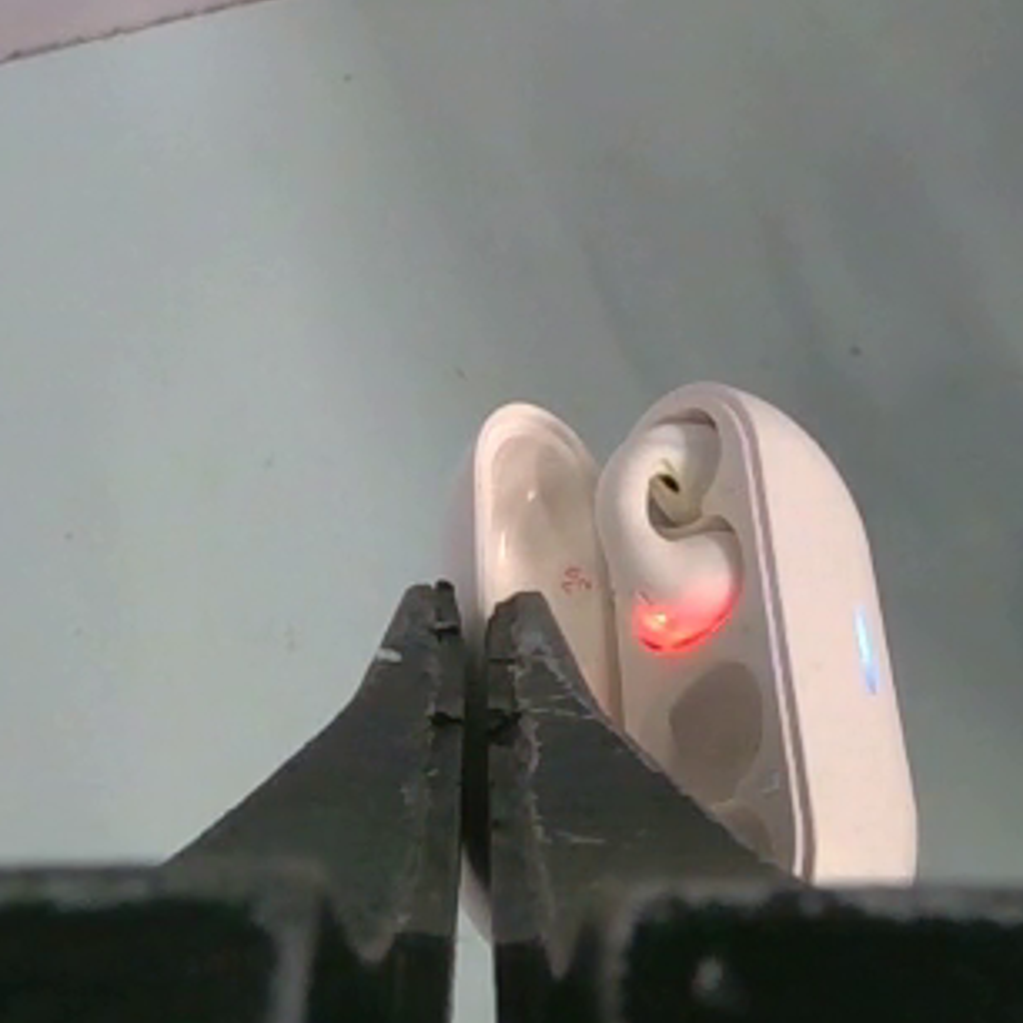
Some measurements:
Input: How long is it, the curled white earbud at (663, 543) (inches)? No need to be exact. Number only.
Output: 1
